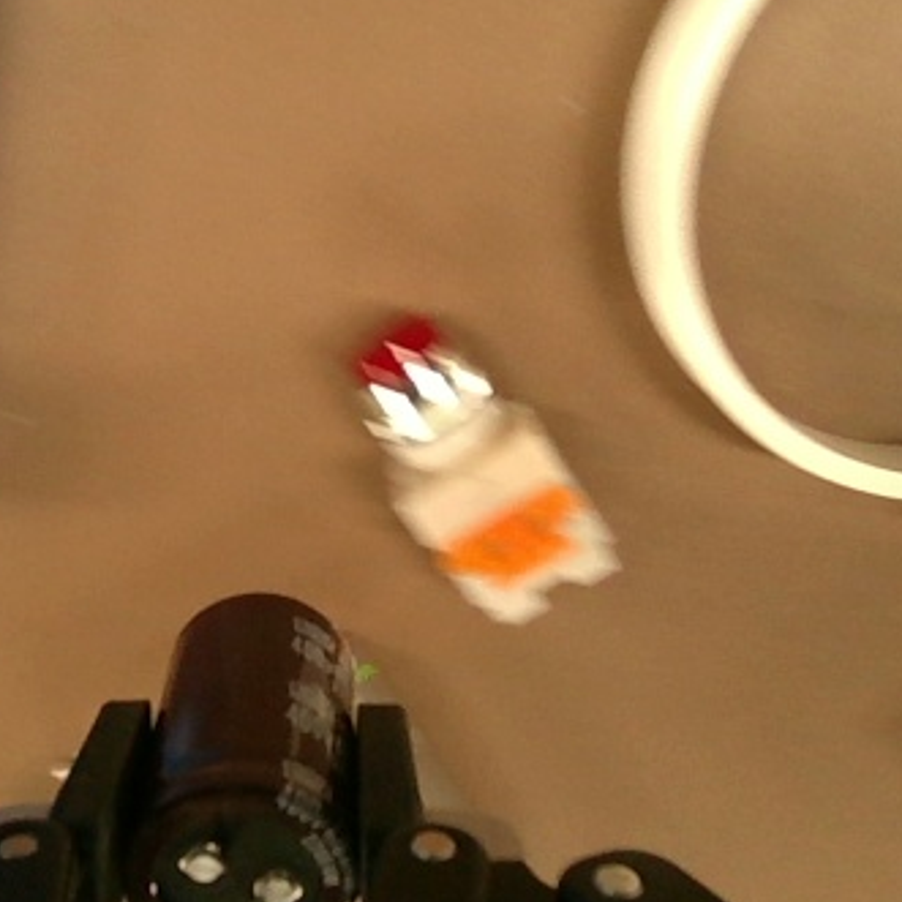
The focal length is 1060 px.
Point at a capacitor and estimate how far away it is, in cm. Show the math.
Pixel: (243, 843)
Endpoints: (153, 778), (350, 778)
Size in the image = 350 − 153 = 197 px
True size ≈ 2.5 cm
Depth = focal length × true size / size in the image = 1060 × 2.5 / 197 = 13.5 cm
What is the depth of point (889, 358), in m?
0.268
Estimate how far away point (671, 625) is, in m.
0.296
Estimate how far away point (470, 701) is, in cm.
30.6
